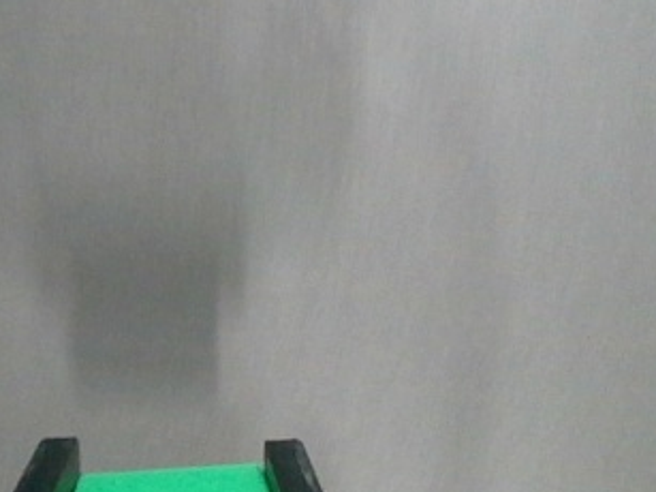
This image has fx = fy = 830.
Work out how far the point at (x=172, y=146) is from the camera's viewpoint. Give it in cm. about 20.1cm
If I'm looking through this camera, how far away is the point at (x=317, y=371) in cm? about 21.3cm
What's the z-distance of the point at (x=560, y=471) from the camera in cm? about 22.3cm
